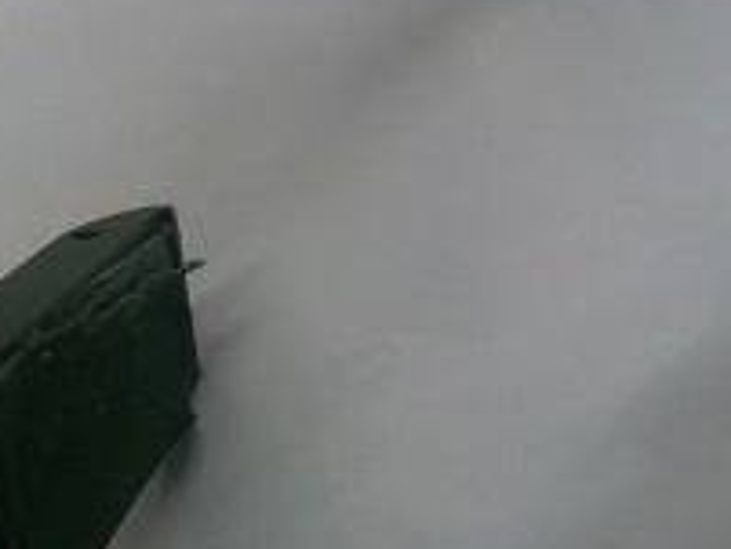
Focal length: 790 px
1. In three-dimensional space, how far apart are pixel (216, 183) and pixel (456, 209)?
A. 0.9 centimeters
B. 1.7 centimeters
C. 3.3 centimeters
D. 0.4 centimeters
C
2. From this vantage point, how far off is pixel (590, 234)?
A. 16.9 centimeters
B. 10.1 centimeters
B
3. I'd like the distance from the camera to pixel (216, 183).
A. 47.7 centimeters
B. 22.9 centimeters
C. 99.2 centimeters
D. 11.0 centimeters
D
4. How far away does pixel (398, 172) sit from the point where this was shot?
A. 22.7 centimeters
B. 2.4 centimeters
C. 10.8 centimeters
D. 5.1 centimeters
C
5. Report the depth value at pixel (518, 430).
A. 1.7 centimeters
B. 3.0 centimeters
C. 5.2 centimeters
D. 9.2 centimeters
D
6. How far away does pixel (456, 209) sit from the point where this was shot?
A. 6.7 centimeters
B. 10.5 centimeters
B
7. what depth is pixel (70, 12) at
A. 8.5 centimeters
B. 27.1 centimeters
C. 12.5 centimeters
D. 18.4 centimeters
C
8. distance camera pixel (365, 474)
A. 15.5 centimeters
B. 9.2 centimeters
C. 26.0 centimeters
B
